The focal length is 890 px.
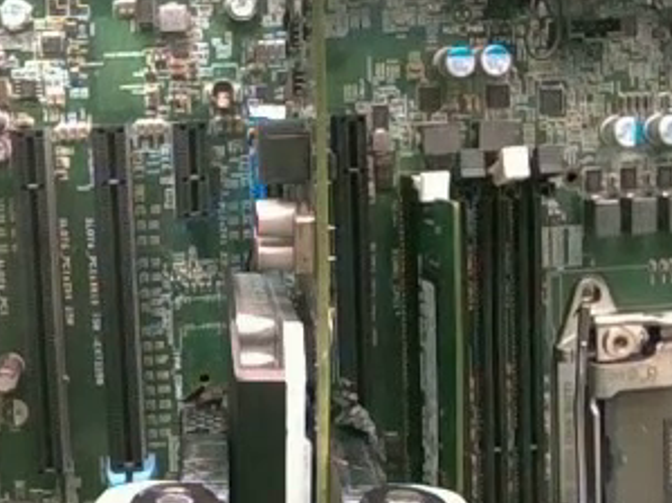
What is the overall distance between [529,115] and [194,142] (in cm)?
9.1

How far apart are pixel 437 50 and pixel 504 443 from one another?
109 mm

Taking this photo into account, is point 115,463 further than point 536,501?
No

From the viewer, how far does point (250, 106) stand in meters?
0.231

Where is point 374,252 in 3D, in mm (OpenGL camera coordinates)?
(10, 0, -242)

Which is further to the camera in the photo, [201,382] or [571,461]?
[571,461]

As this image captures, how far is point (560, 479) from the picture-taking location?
0.260 m

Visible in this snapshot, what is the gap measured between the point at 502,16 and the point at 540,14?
10mm

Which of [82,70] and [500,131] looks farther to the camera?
[500,131]

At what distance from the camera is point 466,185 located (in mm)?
230

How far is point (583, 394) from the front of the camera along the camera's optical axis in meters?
0.241

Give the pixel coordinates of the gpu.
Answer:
[270,385]

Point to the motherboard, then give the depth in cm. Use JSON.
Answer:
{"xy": [75, 79], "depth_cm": 22.1}

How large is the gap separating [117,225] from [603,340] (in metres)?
0.135

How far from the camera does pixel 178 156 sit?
22.7 cm

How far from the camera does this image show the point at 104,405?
23.6cm

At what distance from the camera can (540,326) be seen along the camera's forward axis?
9.89 inches

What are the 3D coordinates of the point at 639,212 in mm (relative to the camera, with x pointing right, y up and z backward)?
(81, 11, -250)

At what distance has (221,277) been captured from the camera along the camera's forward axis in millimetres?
237
